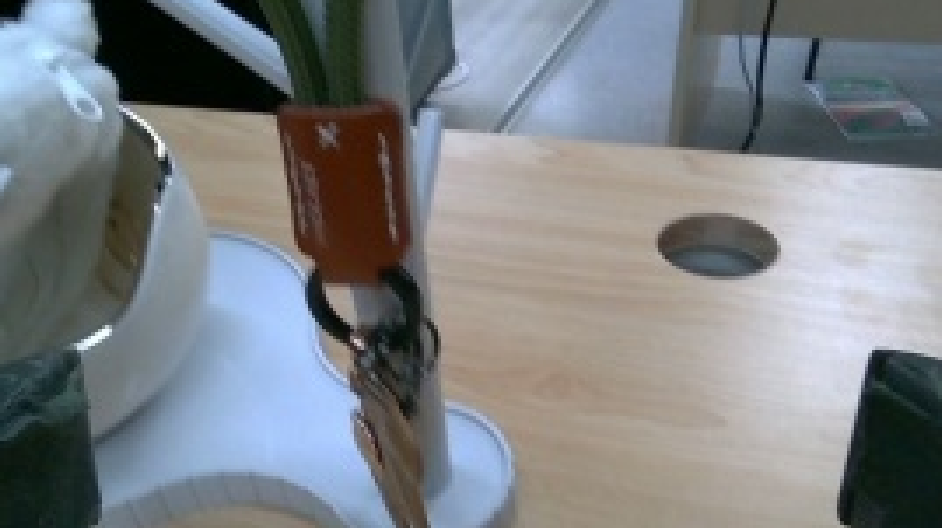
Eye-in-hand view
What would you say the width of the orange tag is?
About 0.020 m
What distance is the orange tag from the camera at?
About 0.132 m
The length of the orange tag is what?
About 0.031 m
